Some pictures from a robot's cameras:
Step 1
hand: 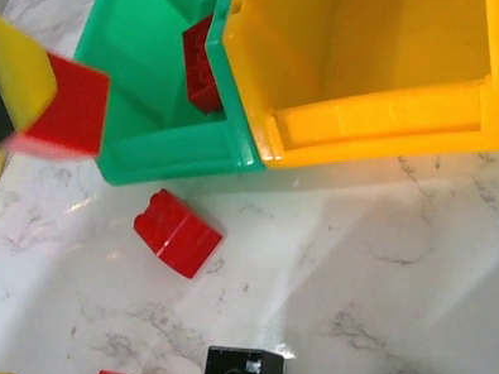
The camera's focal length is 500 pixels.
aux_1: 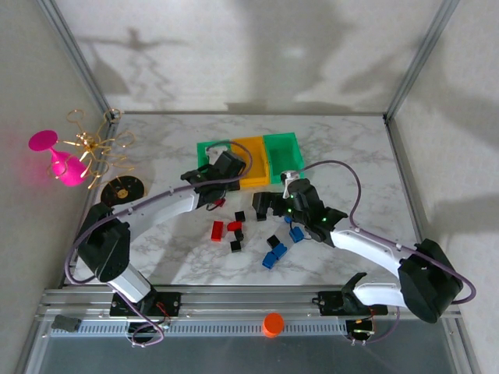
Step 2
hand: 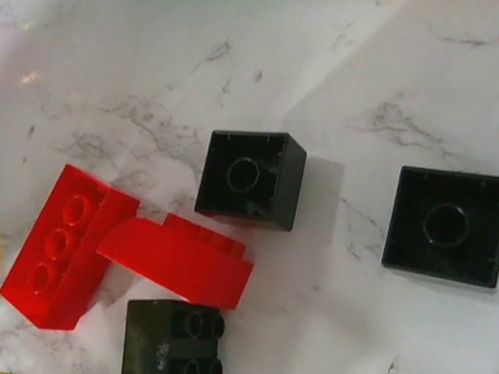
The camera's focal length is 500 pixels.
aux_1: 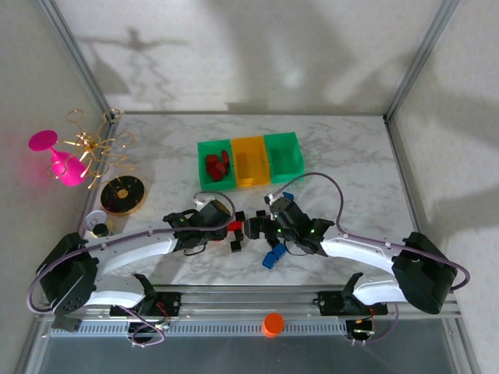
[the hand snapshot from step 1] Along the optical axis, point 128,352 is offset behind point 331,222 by 0.039 m.
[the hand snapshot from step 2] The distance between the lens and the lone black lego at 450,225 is 0.141 m.
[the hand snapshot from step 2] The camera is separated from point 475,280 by 0.133 m.
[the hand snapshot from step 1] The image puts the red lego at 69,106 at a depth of 0.174 m.
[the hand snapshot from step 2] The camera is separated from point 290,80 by 0.207 m.
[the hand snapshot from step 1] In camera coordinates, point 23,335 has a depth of 0.353 m.
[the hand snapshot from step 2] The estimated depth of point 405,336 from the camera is 0.157 m.
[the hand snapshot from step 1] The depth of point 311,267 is 0.248 m.
